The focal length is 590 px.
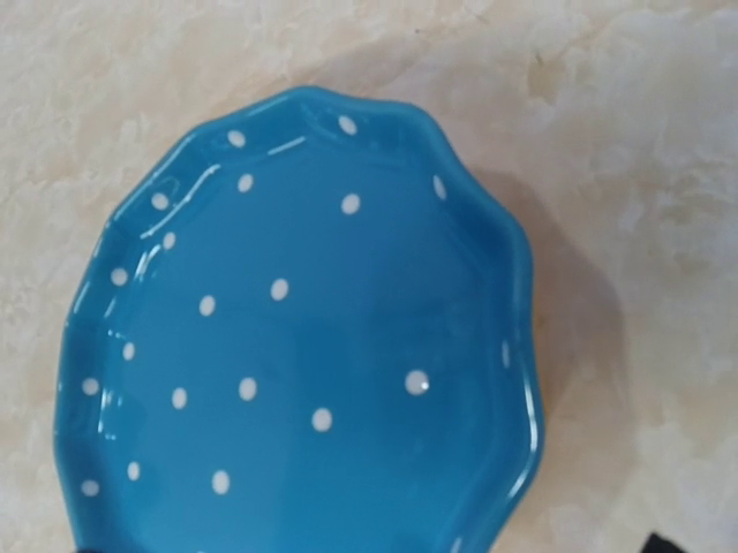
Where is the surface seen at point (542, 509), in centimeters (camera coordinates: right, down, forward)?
(6.2, 8.1, 19.1)

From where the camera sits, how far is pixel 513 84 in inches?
8.85

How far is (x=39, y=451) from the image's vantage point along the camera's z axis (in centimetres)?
28.9

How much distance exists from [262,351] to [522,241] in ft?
0.313

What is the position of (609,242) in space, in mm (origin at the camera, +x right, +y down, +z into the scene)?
(87, -12, 199)

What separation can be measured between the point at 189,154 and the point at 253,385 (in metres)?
0.094

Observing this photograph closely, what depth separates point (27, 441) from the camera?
295 millimetres

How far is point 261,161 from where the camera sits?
214mm

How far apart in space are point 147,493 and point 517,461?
0.467 feet

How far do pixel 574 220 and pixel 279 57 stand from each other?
161mm

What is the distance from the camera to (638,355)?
0.189m

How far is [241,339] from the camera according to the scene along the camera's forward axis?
0.200 meters

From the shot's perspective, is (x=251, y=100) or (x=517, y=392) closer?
(x=517, y=392)

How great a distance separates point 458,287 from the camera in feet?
0.531

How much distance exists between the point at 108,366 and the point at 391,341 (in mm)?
130

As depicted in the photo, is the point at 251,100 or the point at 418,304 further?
the point at 251,100

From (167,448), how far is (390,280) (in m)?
0.105

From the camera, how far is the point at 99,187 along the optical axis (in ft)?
1.007

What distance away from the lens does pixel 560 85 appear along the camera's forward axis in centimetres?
21.7

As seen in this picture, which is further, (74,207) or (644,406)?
(74,207)

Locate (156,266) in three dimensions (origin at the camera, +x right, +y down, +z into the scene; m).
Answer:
(-0.084, -0.004, 0.231)

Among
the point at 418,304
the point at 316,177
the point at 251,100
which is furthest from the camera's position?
the point at 251,100

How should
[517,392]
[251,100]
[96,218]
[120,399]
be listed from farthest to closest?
1. [96,218]
2. [251,100]
3. [120,399]
4. [517,392]
